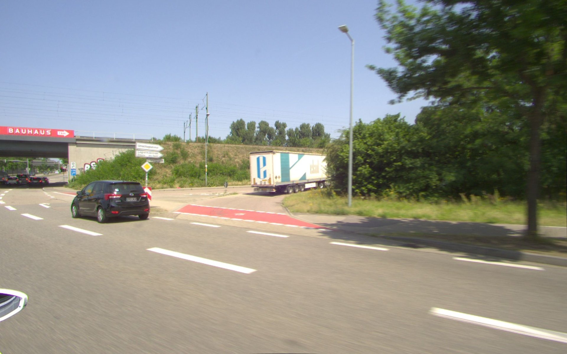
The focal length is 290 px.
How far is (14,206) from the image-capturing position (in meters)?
16.7

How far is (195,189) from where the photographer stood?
1346 inches

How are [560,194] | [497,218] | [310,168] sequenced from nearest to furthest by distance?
[497,218], [560,194], [310,168]

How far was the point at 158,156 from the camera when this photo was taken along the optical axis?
16.0 metres

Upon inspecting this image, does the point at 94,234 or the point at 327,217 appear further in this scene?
the point at 327,217

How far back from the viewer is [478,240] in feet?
24.6

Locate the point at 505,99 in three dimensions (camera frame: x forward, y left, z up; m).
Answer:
(6.62, -5.05, 1.82)

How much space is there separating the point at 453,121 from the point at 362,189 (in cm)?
616

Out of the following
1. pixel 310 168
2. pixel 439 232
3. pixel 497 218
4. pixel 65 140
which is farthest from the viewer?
pixel 65 140

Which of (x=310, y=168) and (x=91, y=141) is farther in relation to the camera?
(x=91, y=141)

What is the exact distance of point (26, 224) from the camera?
10.3 m

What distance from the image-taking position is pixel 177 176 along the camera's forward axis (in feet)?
127

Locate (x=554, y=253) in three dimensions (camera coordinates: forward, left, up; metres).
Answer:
(6.16, -5.76, -1.46)

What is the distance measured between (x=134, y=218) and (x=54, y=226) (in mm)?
2757

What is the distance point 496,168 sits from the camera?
1442 cm

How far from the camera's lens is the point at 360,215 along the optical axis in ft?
43.4

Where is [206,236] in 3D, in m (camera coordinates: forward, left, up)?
(8.43, 2.24, -1.50)

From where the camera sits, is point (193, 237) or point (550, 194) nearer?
point (193, 237)

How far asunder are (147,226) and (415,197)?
46.2 ft

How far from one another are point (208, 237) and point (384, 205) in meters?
10.0

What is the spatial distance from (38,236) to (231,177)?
34469mm

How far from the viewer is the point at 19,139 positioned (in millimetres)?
38570

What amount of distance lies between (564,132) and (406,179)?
7904 millimetres
